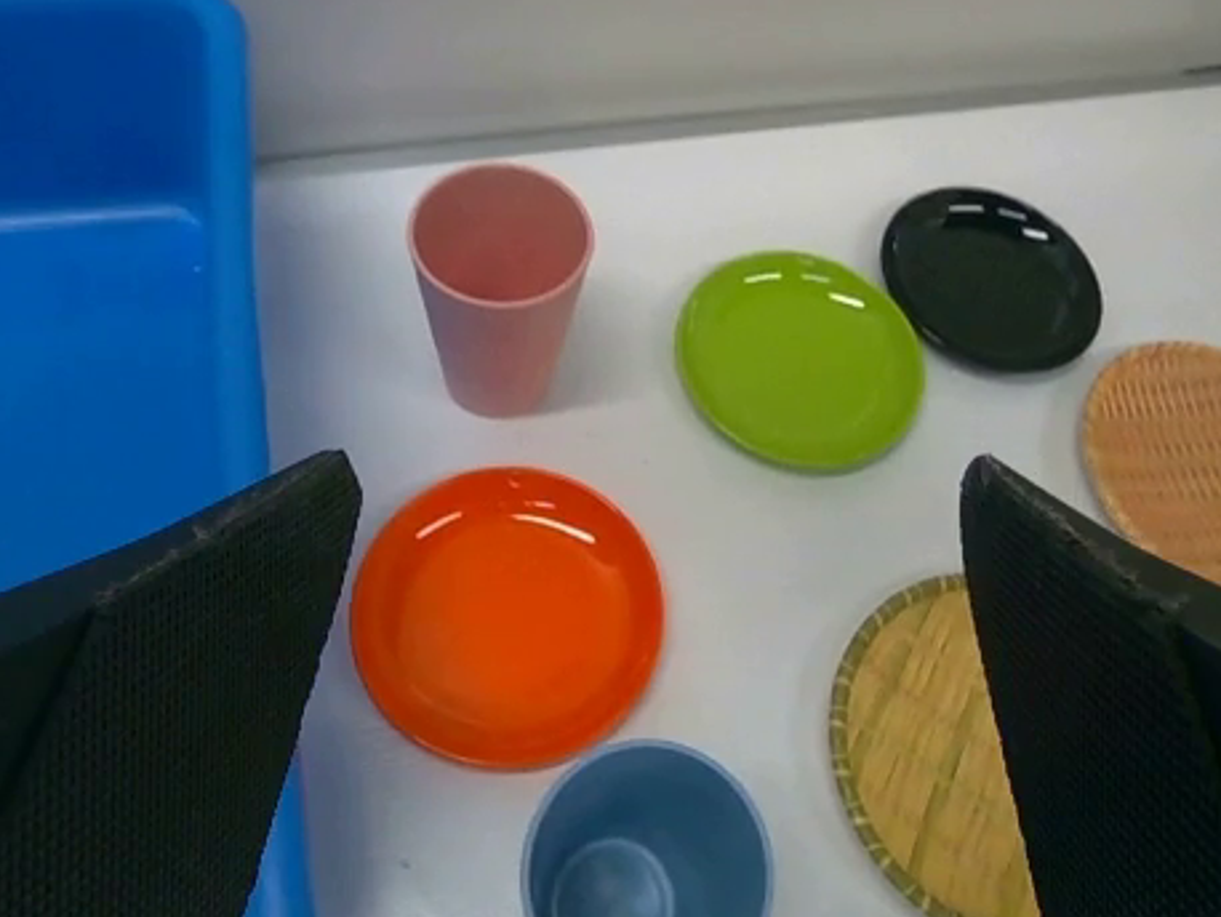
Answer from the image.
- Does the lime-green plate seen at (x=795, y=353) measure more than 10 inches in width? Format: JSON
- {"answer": false}
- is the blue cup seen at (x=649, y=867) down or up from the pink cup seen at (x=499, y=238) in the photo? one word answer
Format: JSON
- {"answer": "down"}
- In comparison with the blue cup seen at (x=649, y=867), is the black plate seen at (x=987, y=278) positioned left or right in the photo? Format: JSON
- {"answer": "right"}
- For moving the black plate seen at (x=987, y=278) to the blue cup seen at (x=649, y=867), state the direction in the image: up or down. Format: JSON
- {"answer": "down"}
